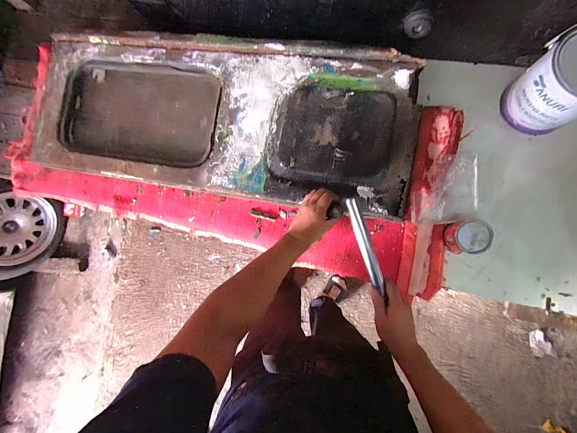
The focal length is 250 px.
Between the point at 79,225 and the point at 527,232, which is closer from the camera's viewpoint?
the point at 527,232

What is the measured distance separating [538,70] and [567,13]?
9.7cm

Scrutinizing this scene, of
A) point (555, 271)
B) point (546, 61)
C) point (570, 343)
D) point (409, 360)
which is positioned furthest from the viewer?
point (570, 343)

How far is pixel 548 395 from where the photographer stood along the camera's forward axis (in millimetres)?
1114

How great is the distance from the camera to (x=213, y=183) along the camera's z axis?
2.039 ft

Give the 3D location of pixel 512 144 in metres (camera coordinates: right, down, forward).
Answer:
(0.538, -0.174, 0.610)

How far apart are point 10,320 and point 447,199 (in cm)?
221.0

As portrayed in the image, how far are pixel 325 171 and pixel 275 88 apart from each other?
237 millimetres

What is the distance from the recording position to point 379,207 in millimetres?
558

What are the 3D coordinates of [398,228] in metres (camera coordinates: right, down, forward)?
(0.261, 0.029, 0.605)

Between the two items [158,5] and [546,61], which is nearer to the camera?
[546,61]

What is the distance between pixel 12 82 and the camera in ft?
2.746

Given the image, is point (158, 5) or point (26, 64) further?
point (26, 64)

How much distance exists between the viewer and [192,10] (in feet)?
1.956

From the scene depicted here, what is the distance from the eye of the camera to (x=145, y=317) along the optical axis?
139.6 cm

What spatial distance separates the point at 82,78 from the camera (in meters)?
0.699

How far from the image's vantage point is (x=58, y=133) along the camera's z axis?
0.701 meters

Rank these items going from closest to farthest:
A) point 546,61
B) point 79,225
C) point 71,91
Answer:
point 546,61 → point 71,91 → point 79,225

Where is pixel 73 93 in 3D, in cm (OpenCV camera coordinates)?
(-59.3, -33.9, 70.4)

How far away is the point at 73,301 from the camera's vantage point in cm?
157.1

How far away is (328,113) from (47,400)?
2.275m

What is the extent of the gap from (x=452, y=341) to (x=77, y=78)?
5.612 feet

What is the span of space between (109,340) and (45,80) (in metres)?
1.293
